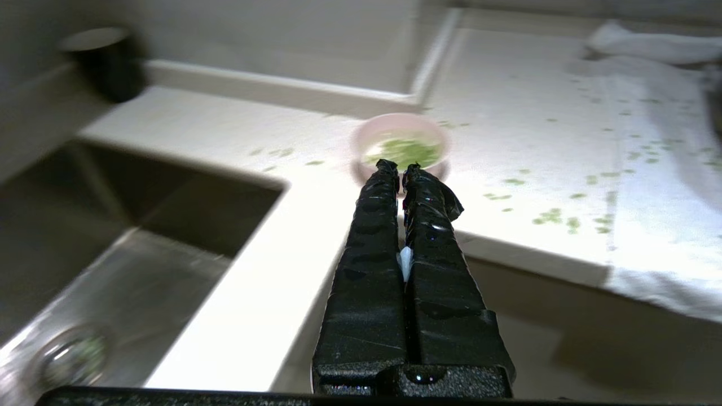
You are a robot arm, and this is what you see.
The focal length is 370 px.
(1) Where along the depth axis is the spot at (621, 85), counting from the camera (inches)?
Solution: 23.7
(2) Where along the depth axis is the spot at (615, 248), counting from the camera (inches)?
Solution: 14.7
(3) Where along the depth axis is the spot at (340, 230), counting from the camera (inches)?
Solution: 16.3
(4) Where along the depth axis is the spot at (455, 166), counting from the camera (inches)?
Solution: 19.0
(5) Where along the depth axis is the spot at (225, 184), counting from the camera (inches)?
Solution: 20.7
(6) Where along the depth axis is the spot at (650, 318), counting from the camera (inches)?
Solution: 15.4
